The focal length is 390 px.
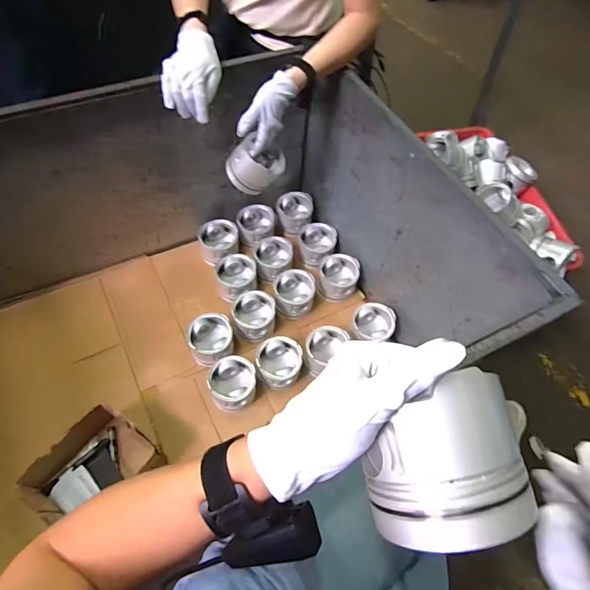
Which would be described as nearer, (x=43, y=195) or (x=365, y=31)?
(x=365, y=31)

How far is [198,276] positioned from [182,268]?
0.051m

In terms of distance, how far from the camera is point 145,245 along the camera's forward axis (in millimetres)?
1067

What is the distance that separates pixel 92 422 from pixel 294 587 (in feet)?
1.891

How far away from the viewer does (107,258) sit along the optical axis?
41.32 inches

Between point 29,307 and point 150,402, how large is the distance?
15.42 inches

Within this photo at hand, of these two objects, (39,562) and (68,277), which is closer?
(39,562)

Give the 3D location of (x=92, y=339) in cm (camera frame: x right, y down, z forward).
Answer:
(-49.1, 10.8, 95.3)

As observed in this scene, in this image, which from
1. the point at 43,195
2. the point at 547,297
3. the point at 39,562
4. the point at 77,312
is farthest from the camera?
the point at 77,312

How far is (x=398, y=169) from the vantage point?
749 mm

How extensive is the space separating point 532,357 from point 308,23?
107.2 cm

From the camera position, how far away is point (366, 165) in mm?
834

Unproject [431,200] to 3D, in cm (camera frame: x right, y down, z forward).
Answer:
(24.5, -17.1, 70.8)

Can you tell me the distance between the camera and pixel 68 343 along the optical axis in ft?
3.065

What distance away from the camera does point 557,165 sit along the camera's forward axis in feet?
7.176

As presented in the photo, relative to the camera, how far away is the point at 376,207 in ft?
2.798

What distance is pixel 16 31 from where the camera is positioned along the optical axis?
0.905 m

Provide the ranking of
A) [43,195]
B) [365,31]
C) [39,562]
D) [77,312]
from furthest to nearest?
[77,312] → [43,195] → [365,31] → [39,562]

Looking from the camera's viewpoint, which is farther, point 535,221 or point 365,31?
point 535,221

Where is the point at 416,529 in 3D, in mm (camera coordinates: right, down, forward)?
(76, 146, 244)

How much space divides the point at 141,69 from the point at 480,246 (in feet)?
3.602

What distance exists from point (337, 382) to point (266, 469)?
0.234 ft

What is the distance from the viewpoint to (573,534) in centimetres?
25.0
